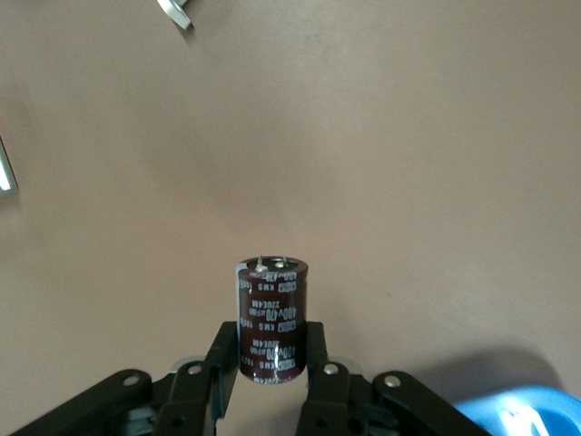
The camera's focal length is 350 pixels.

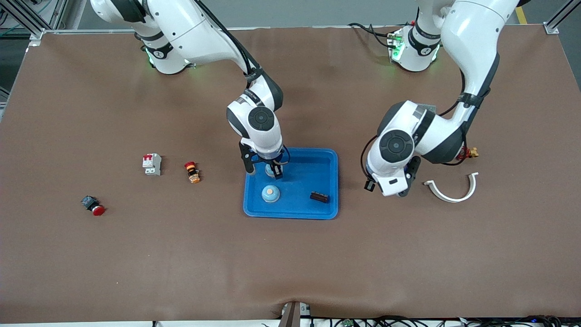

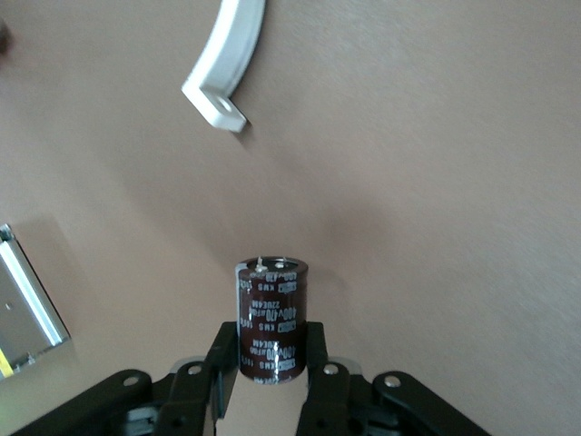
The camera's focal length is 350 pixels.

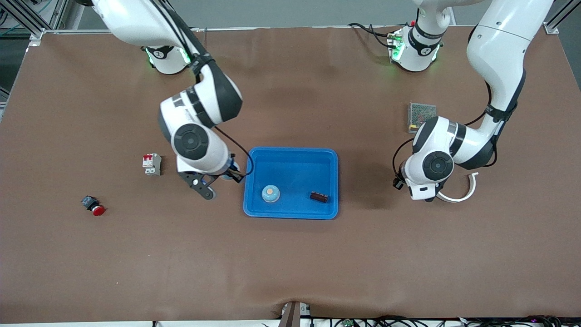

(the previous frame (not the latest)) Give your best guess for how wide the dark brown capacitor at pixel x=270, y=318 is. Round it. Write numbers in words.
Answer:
three centimetres
